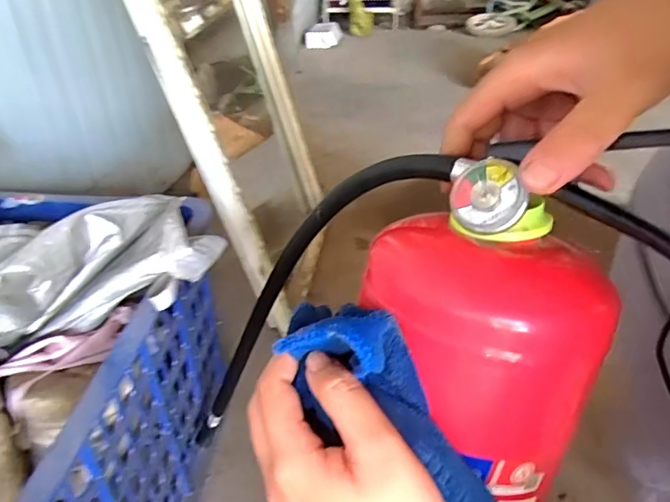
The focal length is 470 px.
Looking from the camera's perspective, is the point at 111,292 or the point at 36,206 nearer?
the point at 111,292

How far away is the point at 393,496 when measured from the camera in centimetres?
19.0

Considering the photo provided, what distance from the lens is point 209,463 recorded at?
0.561 m

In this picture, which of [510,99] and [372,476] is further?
[510,99]

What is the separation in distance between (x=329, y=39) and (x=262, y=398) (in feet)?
8.692

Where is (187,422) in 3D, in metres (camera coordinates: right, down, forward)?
(-0.162, 0.189, 0.512)

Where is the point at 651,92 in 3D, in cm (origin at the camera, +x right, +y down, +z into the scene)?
(12.7, -6.4, 19.8)

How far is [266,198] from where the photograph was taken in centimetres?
152.1

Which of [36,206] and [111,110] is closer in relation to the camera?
[36,206]

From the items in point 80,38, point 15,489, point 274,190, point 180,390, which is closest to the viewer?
point 15,489

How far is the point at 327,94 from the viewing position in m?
1.995

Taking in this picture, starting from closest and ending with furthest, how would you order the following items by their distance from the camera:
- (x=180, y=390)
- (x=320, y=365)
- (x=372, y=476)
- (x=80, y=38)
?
(x=372, y=476)
(x=320, y=365)
(x=180, y=390)
(x=80, y=38)

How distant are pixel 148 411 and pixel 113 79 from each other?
0.780m

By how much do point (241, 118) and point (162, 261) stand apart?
1866mm

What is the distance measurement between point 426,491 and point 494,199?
13.2 cm

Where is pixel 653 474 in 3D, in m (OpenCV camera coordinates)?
(0.334, 0.235, 0.517)

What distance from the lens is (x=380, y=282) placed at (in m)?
0.244

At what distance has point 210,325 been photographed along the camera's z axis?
584mm

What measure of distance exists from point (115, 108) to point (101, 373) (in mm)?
828

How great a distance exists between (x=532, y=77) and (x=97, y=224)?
35.6 cm

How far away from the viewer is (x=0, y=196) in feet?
1.739

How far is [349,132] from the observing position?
1511 millimetres

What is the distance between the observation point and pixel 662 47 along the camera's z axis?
0.648ft
